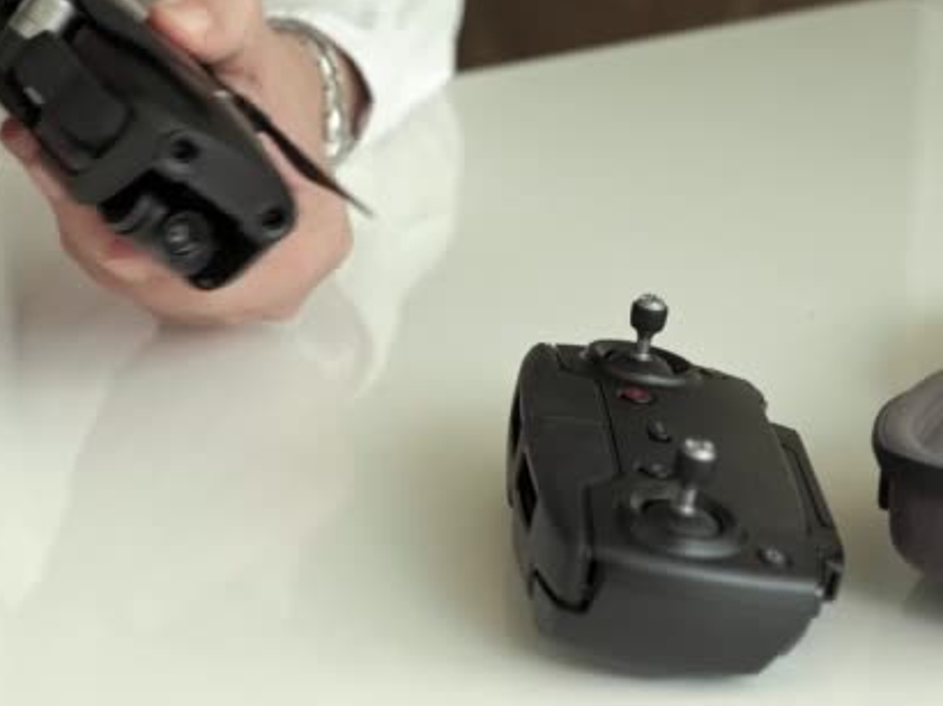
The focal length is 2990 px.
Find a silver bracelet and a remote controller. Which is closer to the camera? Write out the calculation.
Silver bracelet: pixel (330, 88), depth ≈ 128.0 cm
Remote controller: pixel (663, 509), depth ≈ 91.1 cm
Comparison: 91.1 < 128.0
Closer to the camera: remote controller
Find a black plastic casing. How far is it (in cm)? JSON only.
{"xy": [136, 127], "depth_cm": 98.0}
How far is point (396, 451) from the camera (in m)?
1.066
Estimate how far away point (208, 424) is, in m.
1.090
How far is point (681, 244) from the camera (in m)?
1.239
